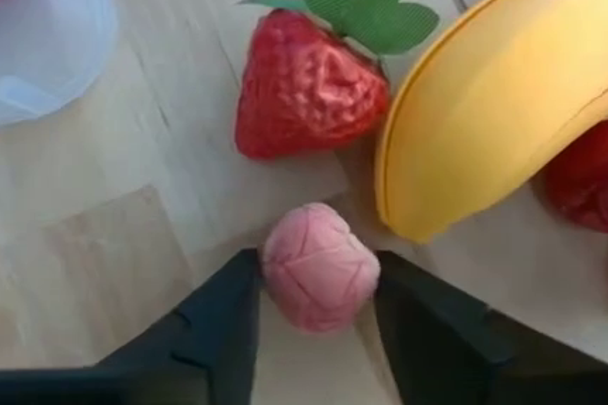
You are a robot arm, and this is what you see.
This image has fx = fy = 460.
Operator: left or right: which way does the red strawberry near 316,89 go to reach the banana?
Robot: Right
Operator: Is the width of the red strawberry near 316,89 larger than 7cm? True or false?
Robot: False
